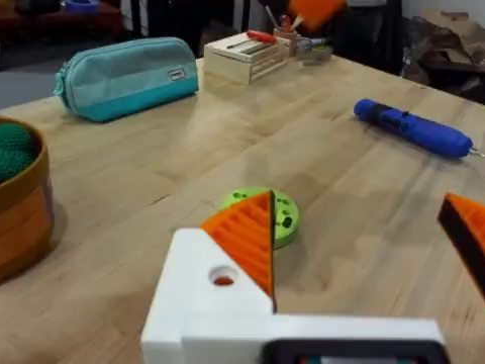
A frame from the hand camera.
How far away does the blue screwdriver at pixel 414,128 sit from the point where this was shot, in cm?
Answer:
62.2 centimeters
How much does the teal pouch at pixel 126,75 measure along its longest side, in cm?
Answer:
22.8 centimeters
Does the width of the teal pouch at pixel 126,75 exceed 7 centimeters? (yes/no)
Answer:
yes
Give me the width of the blue screwdriver at pixel 414,128, please. I need it in cm.
Answer:
4.5 centimeters
Please estimate the real-world length of the blue screwdriver at pixel 414,128, taking its longest visible dimension. I need it in cm.
Answer:
20.9 centimeters
What depth does the camera see the wooden box at pixel 245,55 at, in cm?
Answer:
73.6 centimeters
